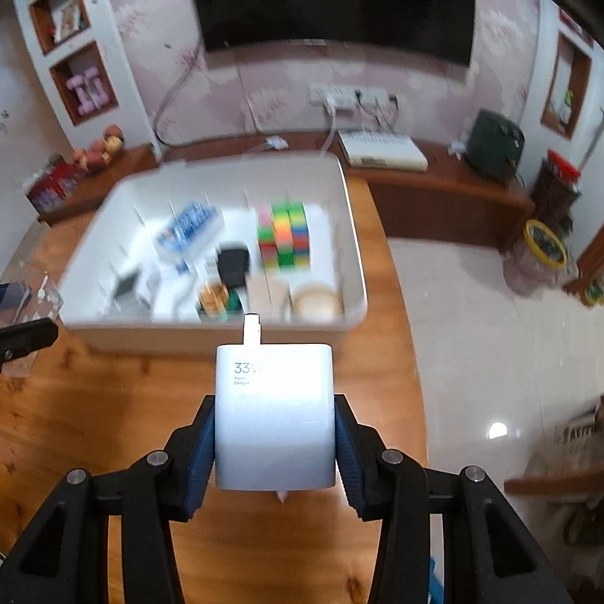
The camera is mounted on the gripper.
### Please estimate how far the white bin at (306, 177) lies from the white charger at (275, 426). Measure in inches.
~13.1 inches

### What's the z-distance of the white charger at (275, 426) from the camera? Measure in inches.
~3.5 inches

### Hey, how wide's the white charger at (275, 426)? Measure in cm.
~3.9 centimetres

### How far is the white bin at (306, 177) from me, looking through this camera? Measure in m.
~0.329 metres

